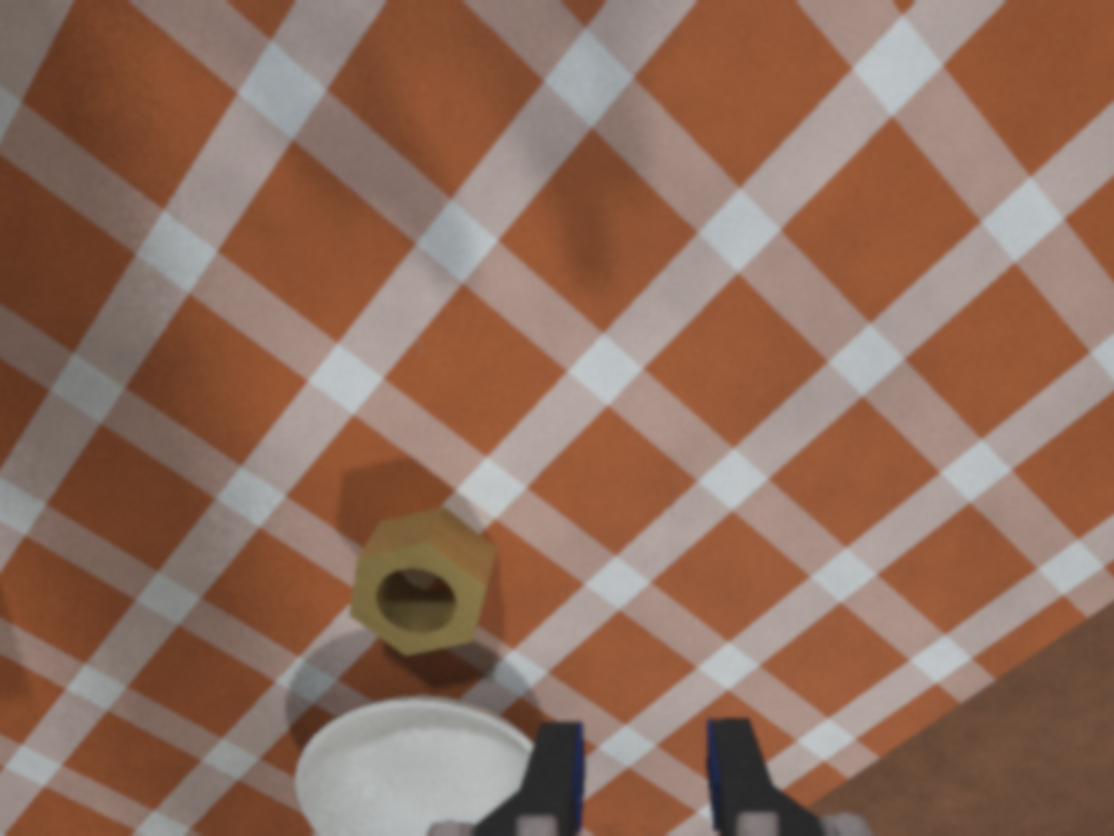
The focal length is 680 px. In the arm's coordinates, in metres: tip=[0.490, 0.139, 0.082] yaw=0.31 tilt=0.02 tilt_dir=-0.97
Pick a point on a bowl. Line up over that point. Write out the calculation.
Bowl: at (409, 767)
Going straight down, the gripper lands at: (639, 520)
Gap right in the image ≈ -0.090 m
Gap up in the image ≈ -0.105 m
Image right, in the arm's axes = (cos(yaw), sin(yaw)) = (cos(0.31), sin(0.31)) = (0.952, 0.305)
Image up, in the arm's axes = (-sin(yaw), cos(yaw)) = (-0.305, 0.952)
Move = gap right · image right + gap up · image up = -0.090 · (0.952, 0.305) + (-0.105) · (-0.305, 0.952) = (-0.054, -0.127) m
Target = tip + move = (0.490, 0.139) + (-0.054, -0.127) = (0.436, 0.012) m
Length of the move = √((-0.054)² + (-0.127)²) = 0.138 m
Lined up before moving (within 0.02 m)? 0.138 ≥ 0.02, so no
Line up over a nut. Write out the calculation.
Nut: at (409, 602)
Going straight down, the gripper lands at: (639, 520)
Gap right in the image ≈ -0.076 m
Gap up in the image ≈ -0.024 m
Image right, in the arm's axes = (cos(yaw), sin(yaw)) = (cos(0.31), sin(0.31)) = (0.952, 0.305)
Image up, in the arm's axes = (-sin(yaw), cos(yaw)) = (-0.305, 0.952)
Move = gap right · image right + gap up · image up = -0.076 · (0.952, 0.305) + (-0.024) · (-0.305, 0.952) = (-0.065, -0.046) m
Target = tip + move = (0.490, 0.139) + (-0.065, -0.046) = (0.425, 0.093) m
Length of the move = √((-0.065)² + (-0.046)²) = 0.080 m
Lined up before moving (within 0.02 m)? 0.080 ≥ 0.02, so no
